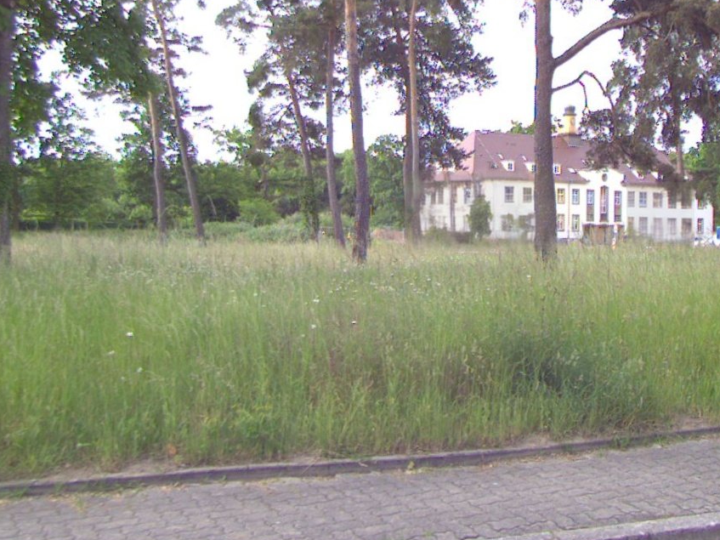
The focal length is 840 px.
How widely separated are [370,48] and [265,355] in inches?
1797

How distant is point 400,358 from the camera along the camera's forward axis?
238 inches

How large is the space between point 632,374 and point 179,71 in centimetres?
5368

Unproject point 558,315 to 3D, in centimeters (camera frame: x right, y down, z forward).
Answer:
(177, 39, 742)

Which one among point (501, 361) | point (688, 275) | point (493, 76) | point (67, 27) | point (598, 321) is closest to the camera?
point (501, 361)

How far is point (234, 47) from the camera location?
57.4m

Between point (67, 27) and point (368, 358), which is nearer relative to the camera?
point (368, 358)

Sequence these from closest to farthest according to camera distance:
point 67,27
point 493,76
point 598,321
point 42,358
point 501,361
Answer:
point 42,358 → point 501,361 → point 598,321 → point 67,27 → point 493,76

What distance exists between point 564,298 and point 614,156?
36.6ft

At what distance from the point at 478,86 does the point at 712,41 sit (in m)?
43.9

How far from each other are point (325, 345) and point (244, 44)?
2134 inches

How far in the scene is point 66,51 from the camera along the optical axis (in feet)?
60.1

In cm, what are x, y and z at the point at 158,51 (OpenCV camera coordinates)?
(-1329, -1387, 5489)

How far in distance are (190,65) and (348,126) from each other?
3241 cm

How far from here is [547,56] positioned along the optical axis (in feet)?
57.2

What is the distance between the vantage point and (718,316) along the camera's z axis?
7.63 meters

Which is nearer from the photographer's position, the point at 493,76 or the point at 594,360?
the point at 594,360

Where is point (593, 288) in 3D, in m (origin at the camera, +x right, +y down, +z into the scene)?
(1.96, 0.14, 6.98)

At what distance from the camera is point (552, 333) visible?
7.17 meters

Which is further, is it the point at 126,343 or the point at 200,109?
the point at 200,109

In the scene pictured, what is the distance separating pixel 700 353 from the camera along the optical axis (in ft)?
23.8

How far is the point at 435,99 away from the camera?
57815 mm

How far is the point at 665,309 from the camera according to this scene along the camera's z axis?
25.0ft
